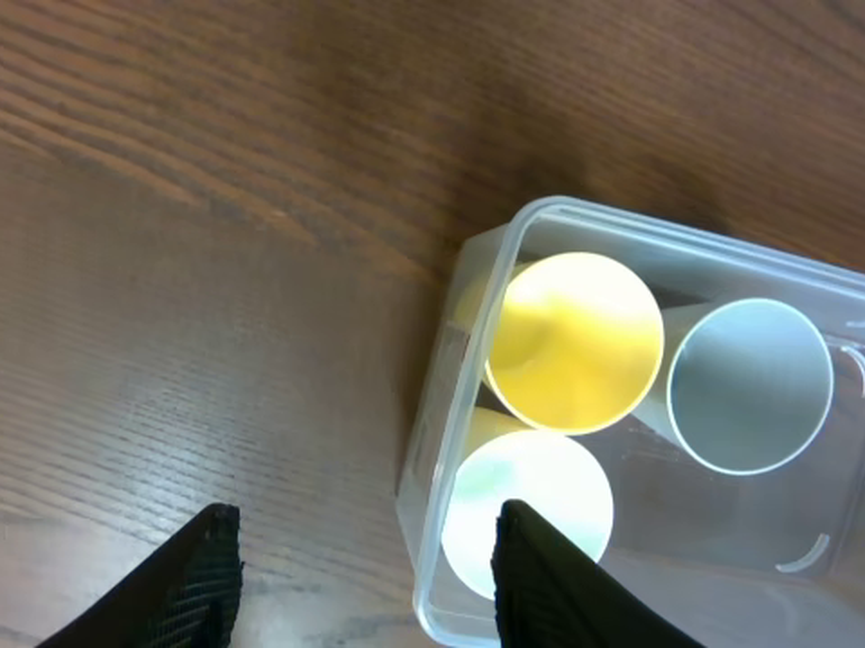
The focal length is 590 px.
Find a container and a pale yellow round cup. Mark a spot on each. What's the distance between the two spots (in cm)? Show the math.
Container: pixel (772, 558), depth ~ 36.7 cm
Pale yellow round cup: pixel (575, 350), depth ~ 29.2 cm
Difference in the image plane ~ 20.6 cm
Depth difference = 36.7 - 29.2 = 7.5 cm
Total distance = sqrt(difference in the image plane**2 + depth difference**2) = sqrt(20.6**2 + 7.5**2) = 21.9 cm
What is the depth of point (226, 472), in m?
0.32
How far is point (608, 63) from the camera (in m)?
0.32
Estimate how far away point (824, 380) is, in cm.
25.2
